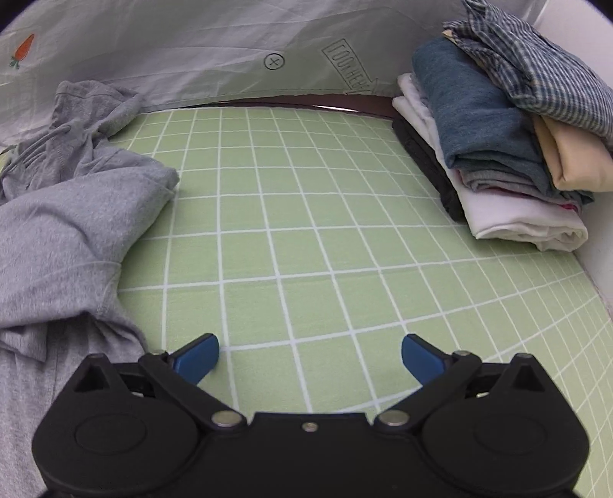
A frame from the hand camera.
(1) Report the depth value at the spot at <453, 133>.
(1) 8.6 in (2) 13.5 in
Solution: 1
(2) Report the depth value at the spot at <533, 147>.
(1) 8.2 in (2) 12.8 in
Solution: 1
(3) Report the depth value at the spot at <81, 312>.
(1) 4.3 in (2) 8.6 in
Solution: 1
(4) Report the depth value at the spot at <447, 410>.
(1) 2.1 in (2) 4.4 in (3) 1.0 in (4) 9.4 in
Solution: 1
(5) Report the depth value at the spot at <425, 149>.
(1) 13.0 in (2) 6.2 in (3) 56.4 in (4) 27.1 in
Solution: 1
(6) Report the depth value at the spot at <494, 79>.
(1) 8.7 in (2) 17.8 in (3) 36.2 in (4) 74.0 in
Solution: 1
